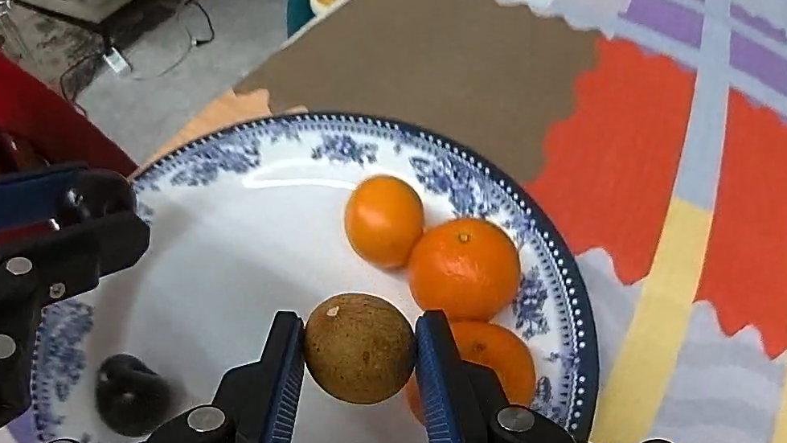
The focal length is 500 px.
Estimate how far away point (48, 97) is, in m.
0.333
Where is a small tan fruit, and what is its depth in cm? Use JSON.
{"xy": [358, 348], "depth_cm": 10.6}
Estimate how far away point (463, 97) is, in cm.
25.7
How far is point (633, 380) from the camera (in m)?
0.157
